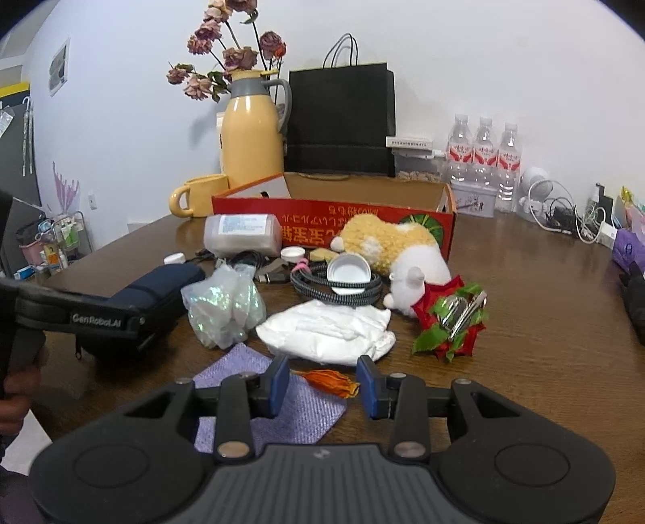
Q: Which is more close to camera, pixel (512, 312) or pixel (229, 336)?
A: Pixel (229, 336)
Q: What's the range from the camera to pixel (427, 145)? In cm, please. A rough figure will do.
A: ~53cm
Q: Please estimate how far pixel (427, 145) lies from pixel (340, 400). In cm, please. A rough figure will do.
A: ~54cm
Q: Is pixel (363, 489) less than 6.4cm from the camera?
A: Yep
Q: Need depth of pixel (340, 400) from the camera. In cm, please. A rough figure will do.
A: ~18cm
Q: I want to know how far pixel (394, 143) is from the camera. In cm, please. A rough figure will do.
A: ~55cm
